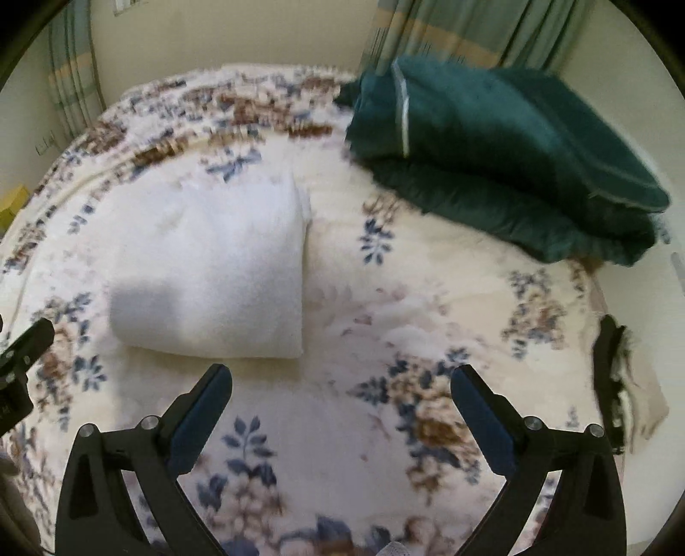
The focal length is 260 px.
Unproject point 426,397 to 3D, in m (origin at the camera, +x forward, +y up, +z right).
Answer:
(0.222, -0.100, 0.082)

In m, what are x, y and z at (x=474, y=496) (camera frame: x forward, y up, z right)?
(0.174, -0.206, 0.135)

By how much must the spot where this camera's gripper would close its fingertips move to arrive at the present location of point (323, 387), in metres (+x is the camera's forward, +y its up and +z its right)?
(0.083, -0.047, -0.014)

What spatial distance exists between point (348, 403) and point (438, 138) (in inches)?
13.46

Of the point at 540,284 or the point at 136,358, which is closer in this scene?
the point at 136,358

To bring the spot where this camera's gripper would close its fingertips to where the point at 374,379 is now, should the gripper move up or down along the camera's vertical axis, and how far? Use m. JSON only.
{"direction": "down", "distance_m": 0.043}

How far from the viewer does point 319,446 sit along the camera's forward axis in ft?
0.617

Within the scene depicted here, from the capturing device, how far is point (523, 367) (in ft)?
0.828

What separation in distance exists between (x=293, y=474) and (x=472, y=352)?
21.3 centimetres

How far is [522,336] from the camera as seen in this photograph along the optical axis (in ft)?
0.891

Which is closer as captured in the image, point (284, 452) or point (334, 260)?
point (284, 452)

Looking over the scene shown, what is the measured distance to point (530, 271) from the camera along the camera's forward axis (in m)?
0.325

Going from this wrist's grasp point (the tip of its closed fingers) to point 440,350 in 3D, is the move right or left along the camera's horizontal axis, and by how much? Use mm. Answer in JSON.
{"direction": "right", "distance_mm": 101}

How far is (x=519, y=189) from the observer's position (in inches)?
12.39

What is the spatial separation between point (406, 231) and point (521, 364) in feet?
0.724

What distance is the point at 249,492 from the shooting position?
0.158 meters

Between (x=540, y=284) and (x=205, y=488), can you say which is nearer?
(x=205, y=488)

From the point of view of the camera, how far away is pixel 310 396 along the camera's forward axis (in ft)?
0.678

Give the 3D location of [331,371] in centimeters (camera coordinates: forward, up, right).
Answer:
(22.0, -7.1, -0.6)

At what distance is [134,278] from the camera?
0.560 feet

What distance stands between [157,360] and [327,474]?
17.8 centimetres

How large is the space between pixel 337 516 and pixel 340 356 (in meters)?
0.147

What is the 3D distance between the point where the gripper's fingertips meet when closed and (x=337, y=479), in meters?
0.129

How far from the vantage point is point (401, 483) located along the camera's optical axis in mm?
180

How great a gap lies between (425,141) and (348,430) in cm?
35.8
